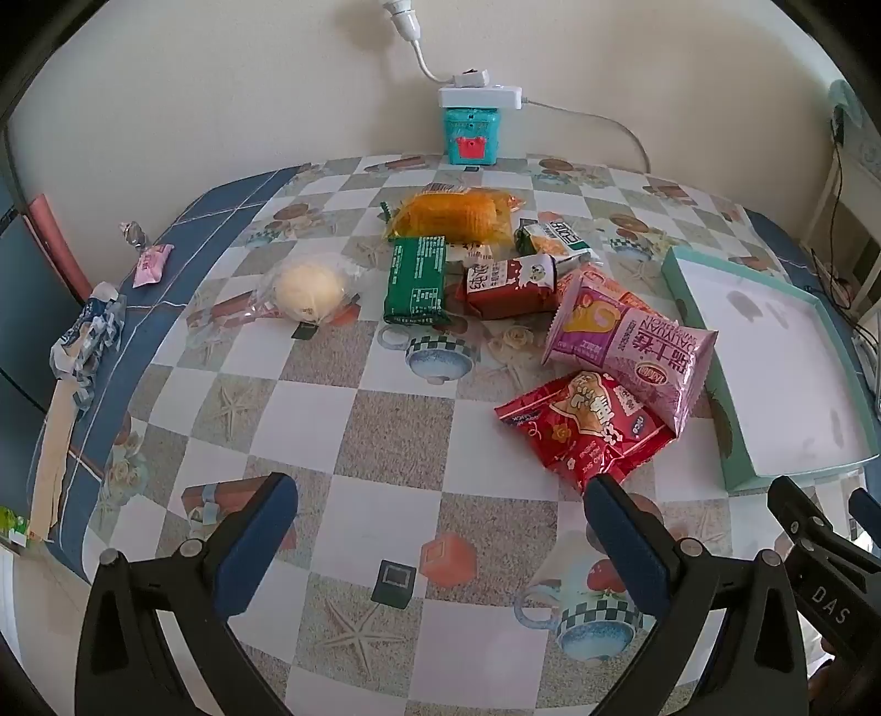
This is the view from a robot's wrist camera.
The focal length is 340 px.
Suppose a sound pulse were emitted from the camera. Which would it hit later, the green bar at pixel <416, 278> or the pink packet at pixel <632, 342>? The green bar
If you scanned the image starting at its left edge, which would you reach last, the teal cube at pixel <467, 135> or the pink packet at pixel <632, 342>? The pink packet
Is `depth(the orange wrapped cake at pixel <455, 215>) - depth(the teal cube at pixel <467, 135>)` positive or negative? Negative
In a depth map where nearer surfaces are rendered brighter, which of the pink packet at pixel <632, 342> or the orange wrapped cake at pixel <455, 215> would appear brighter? The pink packet
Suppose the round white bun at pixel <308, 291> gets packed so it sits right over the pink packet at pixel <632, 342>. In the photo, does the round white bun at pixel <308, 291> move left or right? Right
